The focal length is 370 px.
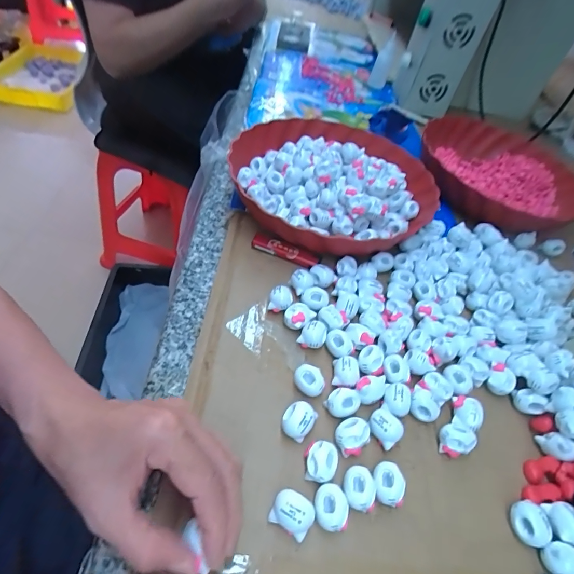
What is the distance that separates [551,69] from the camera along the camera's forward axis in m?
0.74

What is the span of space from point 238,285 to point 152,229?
3.930 ft

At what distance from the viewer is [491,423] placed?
308 millimetres

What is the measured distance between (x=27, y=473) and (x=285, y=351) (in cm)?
26.2

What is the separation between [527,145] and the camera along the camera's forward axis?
23.75 inches

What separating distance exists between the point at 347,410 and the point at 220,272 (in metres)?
0.19

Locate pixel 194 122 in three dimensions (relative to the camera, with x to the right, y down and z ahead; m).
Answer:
(-0.212, -0.379, 0.850)

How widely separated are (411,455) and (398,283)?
0.16 meters

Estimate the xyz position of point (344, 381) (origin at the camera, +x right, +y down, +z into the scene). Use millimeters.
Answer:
(46, 76, 296)

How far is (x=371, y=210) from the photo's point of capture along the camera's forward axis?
381mm

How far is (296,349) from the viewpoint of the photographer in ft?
1.06

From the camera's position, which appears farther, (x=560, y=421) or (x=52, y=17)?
(x=52, y=17)

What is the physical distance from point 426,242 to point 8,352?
39.9cm

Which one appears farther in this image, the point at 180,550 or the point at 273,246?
the point at 273,246

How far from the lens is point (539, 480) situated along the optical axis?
0.905 feet

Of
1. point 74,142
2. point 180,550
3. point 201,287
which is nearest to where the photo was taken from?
point 180,550

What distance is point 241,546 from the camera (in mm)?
227

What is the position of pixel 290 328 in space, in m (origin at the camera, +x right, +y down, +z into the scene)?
(0.003, 0.037, 0.331)

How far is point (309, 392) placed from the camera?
0.29 meters

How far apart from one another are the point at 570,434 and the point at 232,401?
0.837 ft

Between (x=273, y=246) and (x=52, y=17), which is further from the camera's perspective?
(x=52, y=17)

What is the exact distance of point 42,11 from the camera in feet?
6.43

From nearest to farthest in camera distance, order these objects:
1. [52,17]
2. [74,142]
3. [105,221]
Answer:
[105,221], [74,142], [52,17]
